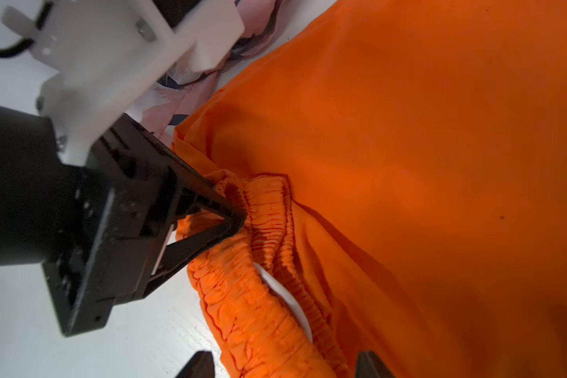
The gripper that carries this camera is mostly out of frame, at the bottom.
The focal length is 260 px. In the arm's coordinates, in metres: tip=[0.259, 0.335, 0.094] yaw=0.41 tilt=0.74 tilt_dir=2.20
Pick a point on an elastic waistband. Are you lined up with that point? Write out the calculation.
Elastic waistband: pixel (272, 306)
Spot straight below the gripper: (301, 339)
Error right in the image ≈ -0.016 m
Error up in the image ≈ 0.016 m
Image right, in the arm's axes = (cos(yaw), sin(yaw)) = (cos(0.41), sin(0.41)) = (0.917, 0.399)
Image up, in the arm's axes = (-sin(yaw), cos(yaw)) = (-0.399, 0.917)
Move = error right · image right + error up · image up = -0.016 · (0.917, 0.399) + 0.016 · (-0.399, 0.917) = (-0.021, 0.008) m
New position = tip + move = (0.259, 0.335) + (-0.021, 0.008) = (0.238, 0.343) m
Distance to move = √((-0.021)² + 0.008²) = 0.022 m
Lined up (within 0.02 m)? 0.022 ≥ 0.02, so no
